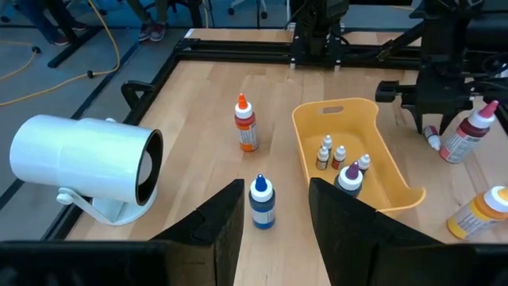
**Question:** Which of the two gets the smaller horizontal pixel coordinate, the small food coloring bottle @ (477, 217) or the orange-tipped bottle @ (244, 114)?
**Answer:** The orange-tipped bottle.

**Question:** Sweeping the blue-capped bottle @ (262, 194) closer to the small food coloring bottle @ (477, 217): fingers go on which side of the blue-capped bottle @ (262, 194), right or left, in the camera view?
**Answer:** Left.

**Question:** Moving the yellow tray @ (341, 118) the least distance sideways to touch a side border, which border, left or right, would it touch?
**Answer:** Right.

